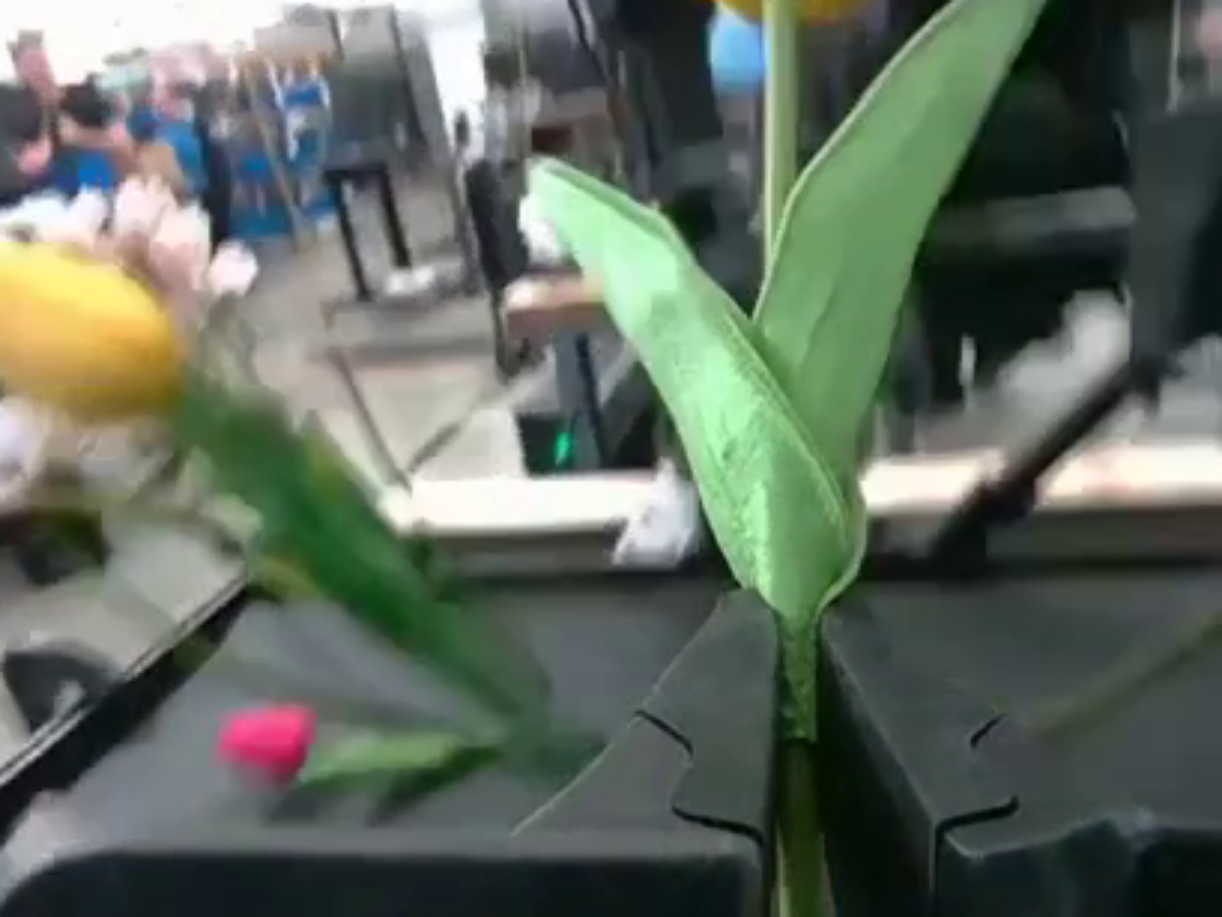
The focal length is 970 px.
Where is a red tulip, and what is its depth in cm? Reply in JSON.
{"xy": [264, 742], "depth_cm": 50.4}
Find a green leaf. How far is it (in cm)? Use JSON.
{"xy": [873, 183], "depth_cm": 12.4}
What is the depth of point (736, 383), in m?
0.113
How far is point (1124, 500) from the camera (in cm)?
62.6
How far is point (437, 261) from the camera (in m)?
5.655
